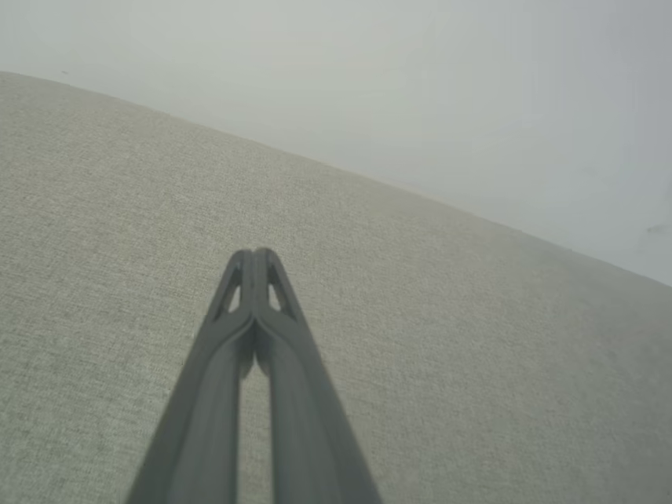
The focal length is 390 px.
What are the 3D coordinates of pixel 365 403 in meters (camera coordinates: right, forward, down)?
(0.016, 0.229, 0.086)

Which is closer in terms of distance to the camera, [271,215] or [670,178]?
[271,215]

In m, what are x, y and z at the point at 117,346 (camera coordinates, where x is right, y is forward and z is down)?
(-0.113, 0.188, 0.050)

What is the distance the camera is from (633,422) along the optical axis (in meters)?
0.314

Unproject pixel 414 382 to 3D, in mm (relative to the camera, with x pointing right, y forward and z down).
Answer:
(48, 254, 81)

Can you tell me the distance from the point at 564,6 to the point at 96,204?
2.191 ft

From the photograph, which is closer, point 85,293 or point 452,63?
point 85,293

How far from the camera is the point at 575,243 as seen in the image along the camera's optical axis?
32.66 inches

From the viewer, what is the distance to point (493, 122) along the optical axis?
672mm

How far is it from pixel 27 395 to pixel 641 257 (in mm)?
1027

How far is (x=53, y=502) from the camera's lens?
138 mm

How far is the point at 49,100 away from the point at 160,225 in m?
0.235

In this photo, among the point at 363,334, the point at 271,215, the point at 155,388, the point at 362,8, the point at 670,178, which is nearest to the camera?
the point at 155,388

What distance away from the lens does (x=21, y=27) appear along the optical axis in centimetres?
52.6

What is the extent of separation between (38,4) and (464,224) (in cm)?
70.7

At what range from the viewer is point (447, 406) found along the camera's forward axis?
0.252 meters

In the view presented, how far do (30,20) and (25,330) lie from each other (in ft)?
2.080

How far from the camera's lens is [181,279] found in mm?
235

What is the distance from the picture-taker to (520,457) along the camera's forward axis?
248 millimetres

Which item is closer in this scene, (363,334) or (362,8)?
(363,334)

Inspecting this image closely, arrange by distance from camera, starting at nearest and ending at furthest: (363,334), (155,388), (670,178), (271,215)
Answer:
(155,388) < (363,334) < (271,215) < (670,178)

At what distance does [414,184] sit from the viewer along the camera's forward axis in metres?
0.732

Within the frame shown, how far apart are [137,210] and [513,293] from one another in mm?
335
